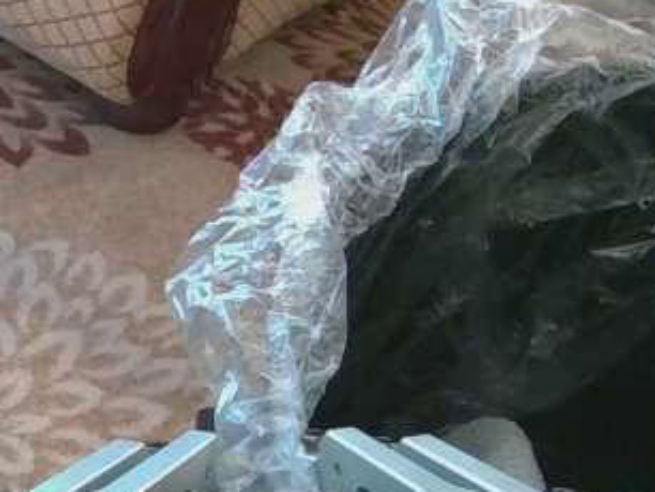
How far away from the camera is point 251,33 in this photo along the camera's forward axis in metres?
1.091

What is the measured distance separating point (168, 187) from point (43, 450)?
37.2 cm

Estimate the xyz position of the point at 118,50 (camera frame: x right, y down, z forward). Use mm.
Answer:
(-217, -205, 859)

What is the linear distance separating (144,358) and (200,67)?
1.255ft

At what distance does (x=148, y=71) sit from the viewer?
2.907 ft

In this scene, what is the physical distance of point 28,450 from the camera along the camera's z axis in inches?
24.69

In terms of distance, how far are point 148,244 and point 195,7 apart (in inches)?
10.04

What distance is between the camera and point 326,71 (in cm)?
124.2

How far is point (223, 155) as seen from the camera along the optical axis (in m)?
1.007

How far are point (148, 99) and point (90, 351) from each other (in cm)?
32.8

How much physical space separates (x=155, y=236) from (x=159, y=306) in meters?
0.104

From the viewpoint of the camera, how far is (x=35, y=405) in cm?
65.8

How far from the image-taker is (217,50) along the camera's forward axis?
983mm

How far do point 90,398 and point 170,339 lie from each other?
99 millimetres

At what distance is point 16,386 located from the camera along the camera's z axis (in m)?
0.666

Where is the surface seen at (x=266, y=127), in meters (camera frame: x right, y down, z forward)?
(-0.079, -0.152, 1.081)

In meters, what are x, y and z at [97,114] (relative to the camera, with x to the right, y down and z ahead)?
(-0.274, -0.158, 0.984)

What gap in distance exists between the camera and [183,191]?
0.928 m
